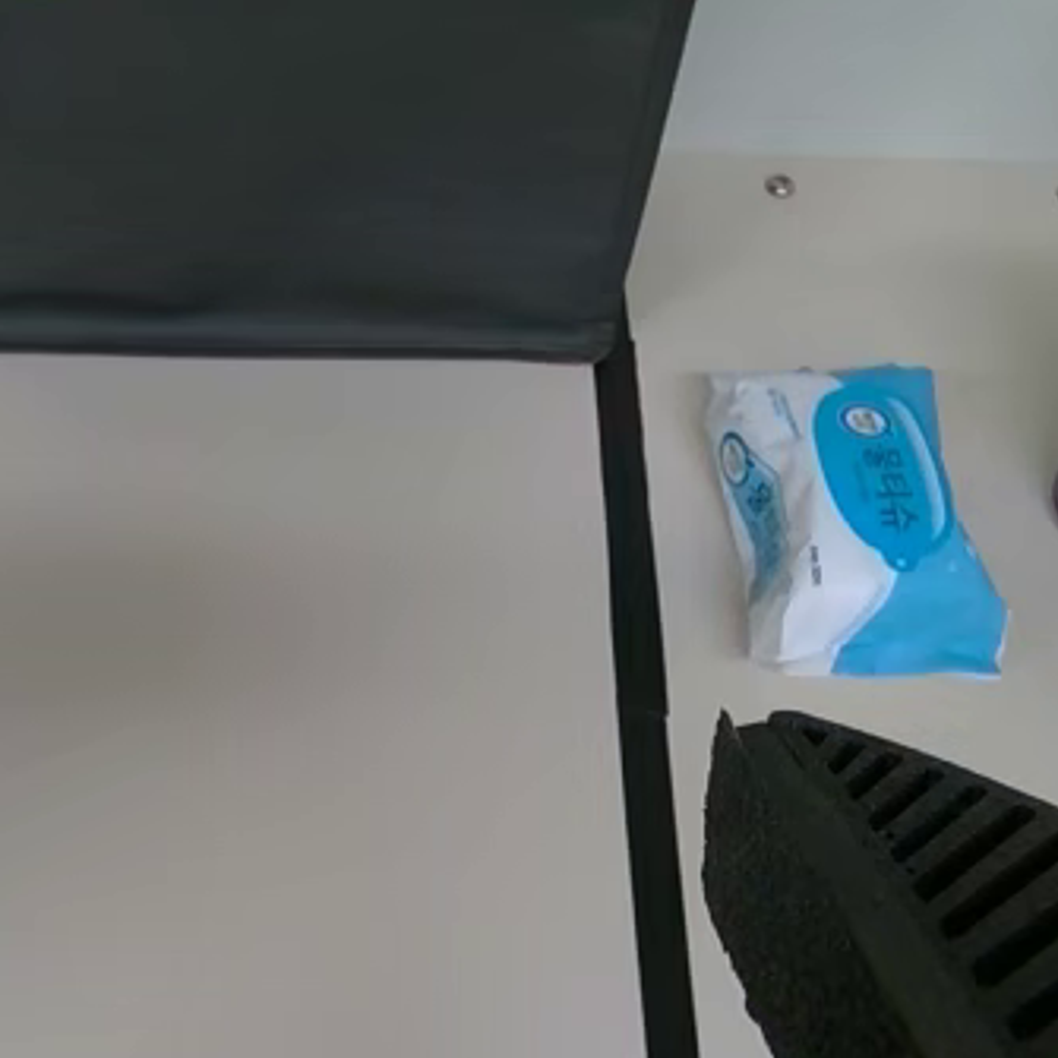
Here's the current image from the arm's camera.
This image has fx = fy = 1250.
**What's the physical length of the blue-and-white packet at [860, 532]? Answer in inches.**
4.7 inches.

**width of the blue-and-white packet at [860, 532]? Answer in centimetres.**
8.3 centimetres.

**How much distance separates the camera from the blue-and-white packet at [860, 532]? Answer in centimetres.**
44.2 centimetres.

